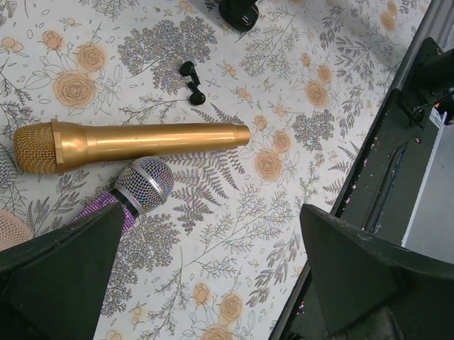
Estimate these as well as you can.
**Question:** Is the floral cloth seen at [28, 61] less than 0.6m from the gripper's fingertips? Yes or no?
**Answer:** Yes

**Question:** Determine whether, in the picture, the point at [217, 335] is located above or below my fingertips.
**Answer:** Below

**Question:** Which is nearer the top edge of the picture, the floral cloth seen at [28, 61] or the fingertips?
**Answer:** The floral cloth seen at [28, 61]

